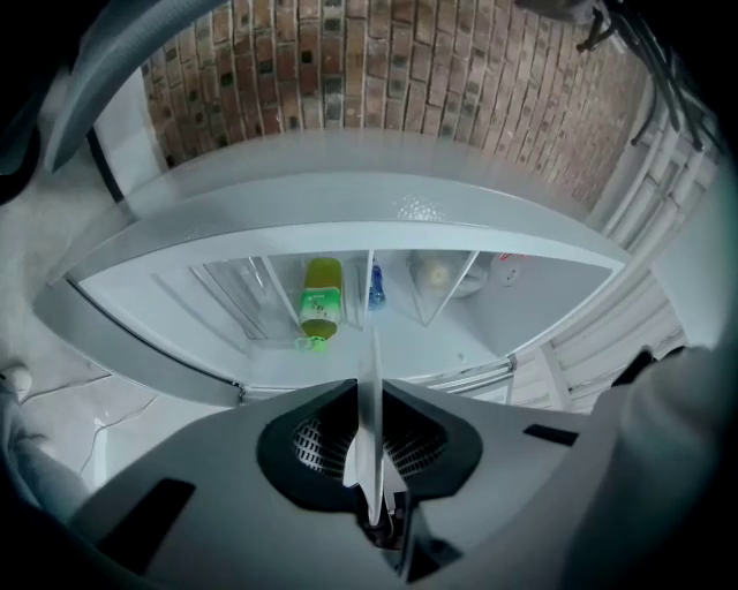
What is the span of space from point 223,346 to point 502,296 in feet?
2.43

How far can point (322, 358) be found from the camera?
0.46 m

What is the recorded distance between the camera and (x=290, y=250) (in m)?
0.08

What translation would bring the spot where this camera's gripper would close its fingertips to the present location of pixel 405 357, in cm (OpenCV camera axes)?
(9.8, 12.4, 36.4)

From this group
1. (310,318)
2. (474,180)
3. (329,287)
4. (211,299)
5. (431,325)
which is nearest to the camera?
(474,180)

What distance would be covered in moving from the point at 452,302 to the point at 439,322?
0.326 feet

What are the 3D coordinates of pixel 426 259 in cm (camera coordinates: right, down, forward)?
(18.4, -11.4, 53.4)

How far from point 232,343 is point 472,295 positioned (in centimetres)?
73.5

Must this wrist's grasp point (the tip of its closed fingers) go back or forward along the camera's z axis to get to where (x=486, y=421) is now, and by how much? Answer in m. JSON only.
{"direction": "back", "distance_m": 0.062}

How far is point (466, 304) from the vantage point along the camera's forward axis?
1.897 ft

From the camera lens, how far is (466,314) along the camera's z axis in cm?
55.8

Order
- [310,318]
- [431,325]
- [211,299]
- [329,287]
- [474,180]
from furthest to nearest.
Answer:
1. [431,325]
2. [329,287]
3. [310,318]
4. [211,299]
5. [474,180]

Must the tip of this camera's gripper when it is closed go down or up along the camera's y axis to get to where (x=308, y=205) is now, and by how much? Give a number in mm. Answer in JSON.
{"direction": "up", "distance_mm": 89}

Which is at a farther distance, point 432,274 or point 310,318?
point 432,274

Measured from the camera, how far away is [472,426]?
47 mm

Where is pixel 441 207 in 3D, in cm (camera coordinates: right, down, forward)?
(3.2, -3.8, 6.8)

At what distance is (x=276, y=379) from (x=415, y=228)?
20.13 inches

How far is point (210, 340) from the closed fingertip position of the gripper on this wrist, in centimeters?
36.5

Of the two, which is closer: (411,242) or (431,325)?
(411,242)

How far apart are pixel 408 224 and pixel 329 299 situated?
0.39m

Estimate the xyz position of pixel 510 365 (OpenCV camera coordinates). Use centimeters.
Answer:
(46.5, 23.2, 45.7)

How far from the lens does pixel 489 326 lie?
0.50 metres

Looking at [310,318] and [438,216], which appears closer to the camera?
[438,216]

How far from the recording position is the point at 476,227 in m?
0.08

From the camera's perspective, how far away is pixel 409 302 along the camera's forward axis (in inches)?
22.78

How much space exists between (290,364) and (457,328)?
522 millimetres

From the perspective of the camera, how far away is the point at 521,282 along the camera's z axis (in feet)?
1.23
